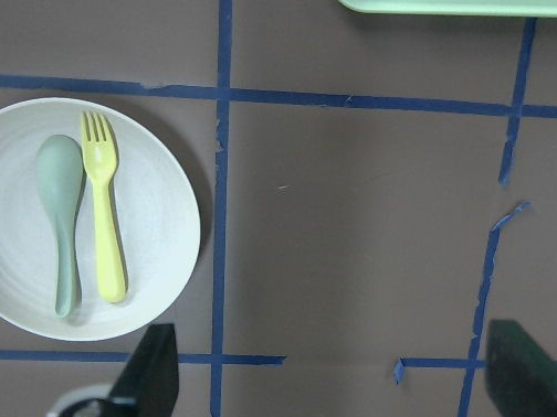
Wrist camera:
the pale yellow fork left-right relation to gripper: Left
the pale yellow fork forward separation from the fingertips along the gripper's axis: 254 mm
